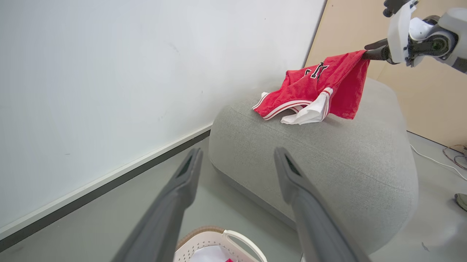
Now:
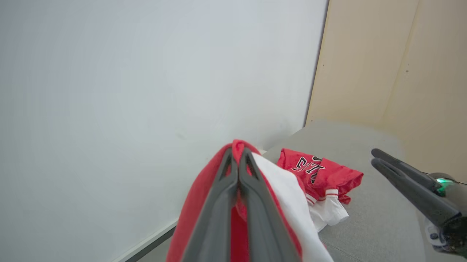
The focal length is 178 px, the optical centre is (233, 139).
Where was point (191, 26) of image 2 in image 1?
out of view
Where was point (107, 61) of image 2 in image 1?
out of view
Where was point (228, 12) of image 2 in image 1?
out of view
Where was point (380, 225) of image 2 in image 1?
[380, 140]
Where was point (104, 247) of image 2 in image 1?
[85, 149]
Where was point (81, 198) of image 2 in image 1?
[52, 81]
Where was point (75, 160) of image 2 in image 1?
[41, 26]
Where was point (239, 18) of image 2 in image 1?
out of view
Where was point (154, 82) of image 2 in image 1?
out of view
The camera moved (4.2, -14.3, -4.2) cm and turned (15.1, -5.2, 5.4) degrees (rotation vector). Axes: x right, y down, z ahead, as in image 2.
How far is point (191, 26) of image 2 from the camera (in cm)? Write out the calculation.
Match in image 1: out of view, so can't triangulate
Depth by eye: about 57.9 cm
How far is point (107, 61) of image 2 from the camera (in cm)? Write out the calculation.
Match in image 1: out of view, so can't triangulate
Depth by eye: about 43.0 cm
